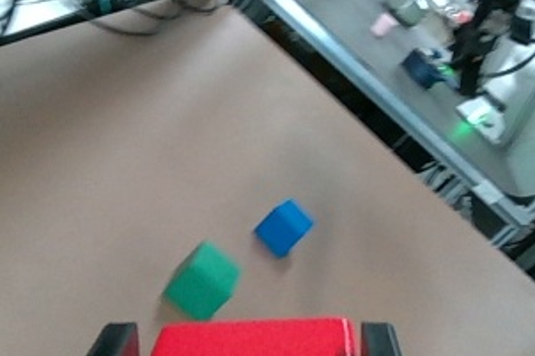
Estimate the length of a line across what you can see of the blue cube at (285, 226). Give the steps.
Actual size ≈ 6.5 cm
Endpoints: (267, 245), (302, 210)
Apparent size = √((302 - 267)² + (245 - 210)²) = 49 px
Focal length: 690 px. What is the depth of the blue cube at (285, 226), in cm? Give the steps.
Depth = focal length · actual size / apparent size = 690 · 6.5 / 49 = 91.5 cm
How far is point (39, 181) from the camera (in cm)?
65.7
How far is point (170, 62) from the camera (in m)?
1.098
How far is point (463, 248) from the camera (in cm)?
144.1
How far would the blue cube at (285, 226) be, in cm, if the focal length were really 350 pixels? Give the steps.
Depth = focal length · actual size / apparent size = 350 · 6.5 / 49 = 46.4 cm
